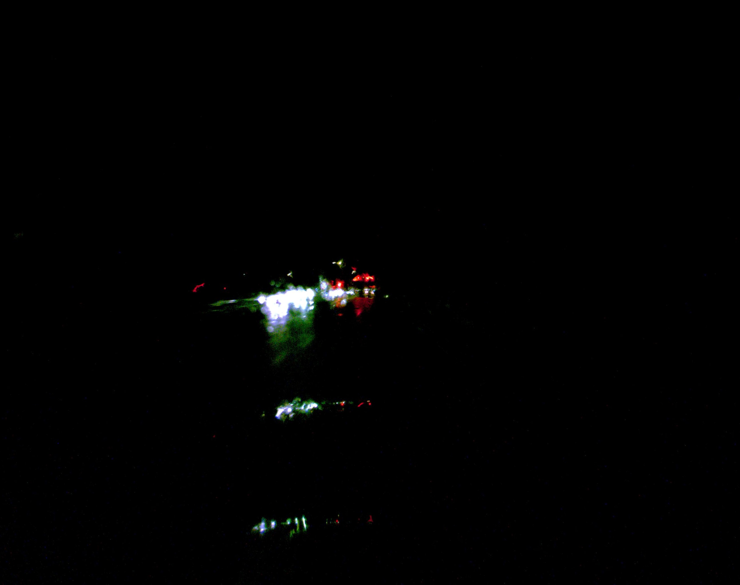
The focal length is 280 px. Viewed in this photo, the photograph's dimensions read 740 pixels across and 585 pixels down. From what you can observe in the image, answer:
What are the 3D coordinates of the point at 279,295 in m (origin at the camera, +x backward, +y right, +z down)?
(-37.39, -12.99, 0.57)

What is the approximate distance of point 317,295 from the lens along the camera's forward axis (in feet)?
183

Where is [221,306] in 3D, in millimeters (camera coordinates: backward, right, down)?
(-28986, -16085, 1617)

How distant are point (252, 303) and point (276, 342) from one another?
3168cm

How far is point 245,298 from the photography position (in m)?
43.1

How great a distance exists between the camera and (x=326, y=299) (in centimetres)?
5604

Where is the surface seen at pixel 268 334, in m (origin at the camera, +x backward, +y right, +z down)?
(-9.99, -3.86, 1.56)

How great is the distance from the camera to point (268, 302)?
121ft

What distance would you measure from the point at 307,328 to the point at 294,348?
12.8 ft

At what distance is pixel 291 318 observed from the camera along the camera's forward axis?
1570cm

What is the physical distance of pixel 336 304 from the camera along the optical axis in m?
56.3

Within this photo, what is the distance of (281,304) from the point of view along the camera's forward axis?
3741 centimetres

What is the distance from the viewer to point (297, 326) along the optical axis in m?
12.0

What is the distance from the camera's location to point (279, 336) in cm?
949
